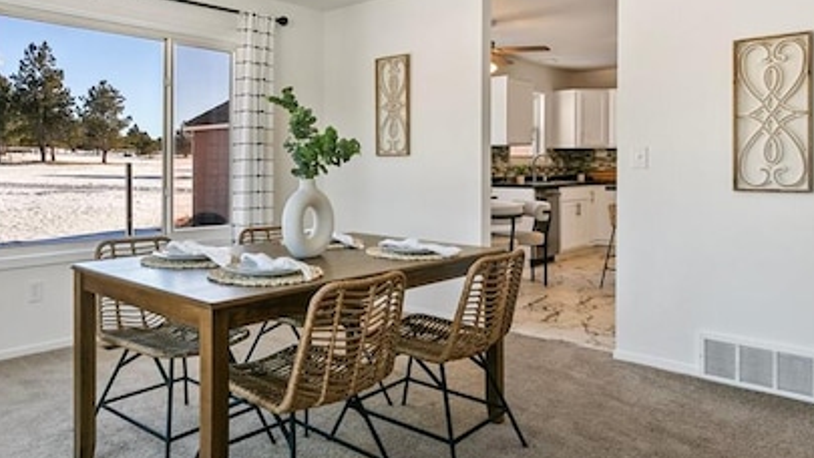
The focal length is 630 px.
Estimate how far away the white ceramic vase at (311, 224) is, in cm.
244.7
